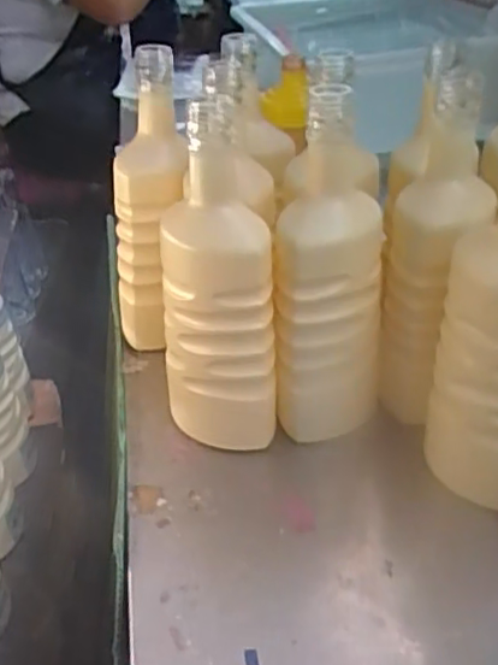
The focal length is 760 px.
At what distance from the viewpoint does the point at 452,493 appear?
536mm

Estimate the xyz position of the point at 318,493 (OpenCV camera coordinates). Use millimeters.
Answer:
(50, 116, 541)

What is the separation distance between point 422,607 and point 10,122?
1289 millimetres

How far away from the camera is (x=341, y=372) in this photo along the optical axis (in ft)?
1.871

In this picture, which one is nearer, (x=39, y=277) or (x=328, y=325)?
(x=328, y=325)

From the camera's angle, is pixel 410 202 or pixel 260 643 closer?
pixel 260 643

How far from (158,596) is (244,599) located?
0.056 m

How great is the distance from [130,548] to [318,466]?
159 mm

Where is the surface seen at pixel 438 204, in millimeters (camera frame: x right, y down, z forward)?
(134, -90, 547)

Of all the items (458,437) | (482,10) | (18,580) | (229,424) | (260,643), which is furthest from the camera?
(482,10)

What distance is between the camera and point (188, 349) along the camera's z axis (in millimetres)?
550

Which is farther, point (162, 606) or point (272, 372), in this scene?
point (272, 372)

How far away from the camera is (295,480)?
56.1cm

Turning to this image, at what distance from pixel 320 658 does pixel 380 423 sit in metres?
0.221

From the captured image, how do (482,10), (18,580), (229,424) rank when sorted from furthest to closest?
1. (482,10)
2. (18,580)
3. (229,424)

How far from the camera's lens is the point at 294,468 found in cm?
57.6

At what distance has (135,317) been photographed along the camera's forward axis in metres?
0.671

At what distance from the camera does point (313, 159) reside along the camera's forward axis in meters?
0.608

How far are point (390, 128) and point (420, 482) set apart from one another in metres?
0.621

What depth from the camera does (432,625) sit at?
1.480 feet

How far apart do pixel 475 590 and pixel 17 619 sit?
19.57 inches

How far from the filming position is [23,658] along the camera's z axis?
73.1cm

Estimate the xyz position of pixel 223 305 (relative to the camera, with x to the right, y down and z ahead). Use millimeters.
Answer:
(-18, -18, 520)
